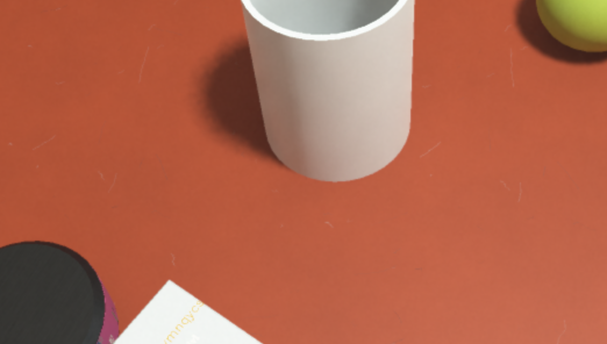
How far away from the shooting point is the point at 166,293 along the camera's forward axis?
0.37m

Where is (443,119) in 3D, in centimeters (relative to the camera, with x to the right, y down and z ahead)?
(8.0, -3.0, 49.7)

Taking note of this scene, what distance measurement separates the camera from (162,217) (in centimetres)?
47.5

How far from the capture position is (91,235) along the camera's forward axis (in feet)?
1.55

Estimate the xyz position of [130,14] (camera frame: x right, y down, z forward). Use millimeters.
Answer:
(-112, -102, 564)

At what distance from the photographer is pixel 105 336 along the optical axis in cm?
41.3

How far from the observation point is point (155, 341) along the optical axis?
1.170 feet

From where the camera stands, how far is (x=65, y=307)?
41.0 centimetres

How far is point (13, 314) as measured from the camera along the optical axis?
411 millimetres

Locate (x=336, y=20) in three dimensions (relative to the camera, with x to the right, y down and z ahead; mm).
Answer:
(19, -85, 488)

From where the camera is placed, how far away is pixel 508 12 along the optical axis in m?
0.54

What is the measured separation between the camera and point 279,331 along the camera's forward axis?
0.43 m
